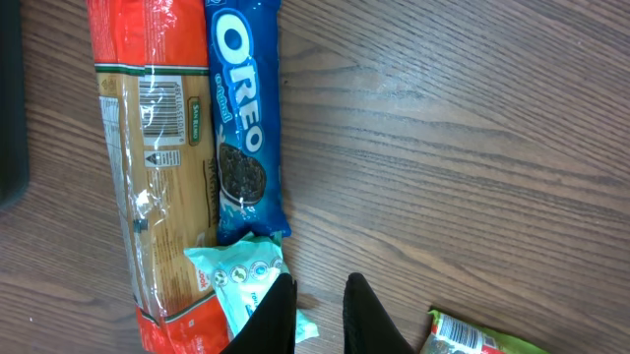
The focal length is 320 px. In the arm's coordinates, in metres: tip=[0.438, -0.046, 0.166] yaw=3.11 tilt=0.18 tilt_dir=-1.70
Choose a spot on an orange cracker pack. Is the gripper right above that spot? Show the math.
Orange cracker pack: at (150, 47)
Where the gripper would land: (312, 160)
Gap right in the picture ≈ -0.098 m
Gap up in the picture ≈ 0.080 m
Picture right, in the arm's axes = (cos(yaw), sin(yaw)) = (cos(3.11), sin(3.11)) = (-1.000, 0.032)
Picture up, in the arm's axes = (-sin(yaw), cos(yaw)) = (-0.032, -1.000)
Move = gap right · picture right + gap up · picture up = -0.098 · (-1.000, 0.032) + 0.080 · (-0.032, -1.000) = (0.095, -0.083) m
Target = tip + move = (0.438, -0.046) + (0.095, -0.083) = (0.533, -0.129) m
Length of the move = √(0.095² + (-0.083)²) = 0.126 m
Lined up (within 0.02 m)? 0.126 ≥ 0.02, so no
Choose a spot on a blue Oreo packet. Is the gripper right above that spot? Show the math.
Blue Oreo packet: at (241, 20)
Where the gripper would land: (312, 160)
Gap right in the picture ≈ -0.044 m
Gap up in the picture ≈ 0.097 m
Picture right, in the arm's axes = (cos(yaw), sin(yaw)) = (cos(3.11), sin(3.11)) = (-1.000, 0.032)
Picture up, in the arm's axes = (-sin(yaw), cos(yaw)) = (-0.032, -1.000)
Move = gap right · picture right + gap up · picture up = -0.044 · (-1.000, 0.032) + 0.097 · (-0.032, -1.000) = (0.041, -0.098) m
Target = tip + move = (0.438, -0.046) + (0.041, -0.098) = (0.479, -0.144) m
Length of the move = √(0.041² + (-0.098)²) = 0.106 m
Lined up (within 0.02 m)? 0.106 ≥ 0.02, so no
